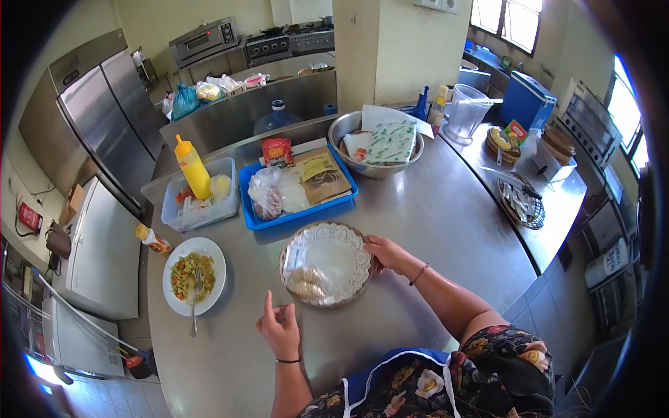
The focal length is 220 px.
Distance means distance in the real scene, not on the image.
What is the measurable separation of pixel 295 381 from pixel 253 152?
2.386 feet

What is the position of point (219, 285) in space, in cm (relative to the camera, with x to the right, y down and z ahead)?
(-27.0, 17.5, 47.1)

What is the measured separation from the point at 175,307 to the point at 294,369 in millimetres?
348

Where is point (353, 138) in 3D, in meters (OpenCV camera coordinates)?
(0.088, -0.257, 0.685)

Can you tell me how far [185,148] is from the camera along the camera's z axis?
0.51 meters

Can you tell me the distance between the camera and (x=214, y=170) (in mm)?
638

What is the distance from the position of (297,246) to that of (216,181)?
1.109 ft

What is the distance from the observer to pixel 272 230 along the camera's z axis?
1.933 feet

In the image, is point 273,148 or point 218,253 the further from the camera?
point 273,148

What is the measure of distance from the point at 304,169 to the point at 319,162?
5.3cm

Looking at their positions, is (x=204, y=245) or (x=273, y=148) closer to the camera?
(x=204, y=245)

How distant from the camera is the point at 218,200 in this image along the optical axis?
1.999 feet

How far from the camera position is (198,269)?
1.666 ft

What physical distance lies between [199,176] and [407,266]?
2.059 feet

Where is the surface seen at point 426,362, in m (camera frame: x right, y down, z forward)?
(0.131, 0.194, 0.213)

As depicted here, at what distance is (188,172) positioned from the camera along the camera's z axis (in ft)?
1.80

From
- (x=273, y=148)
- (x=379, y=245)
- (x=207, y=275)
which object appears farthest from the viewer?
(x=273, y=148)

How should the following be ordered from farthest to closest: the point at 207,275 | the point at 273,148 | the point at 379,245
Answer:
the point at 273,148, the point at 207,275, the point at 379,245

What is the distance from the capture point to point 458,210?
1.905ft

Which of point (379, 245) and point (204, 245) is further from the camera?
point (204, 245)

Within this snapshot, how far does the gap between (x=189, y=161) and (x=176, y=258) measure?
29.2cm

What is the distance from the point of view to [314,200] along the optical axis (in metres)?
0.60

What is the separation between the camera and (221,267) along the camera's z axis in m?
0.50
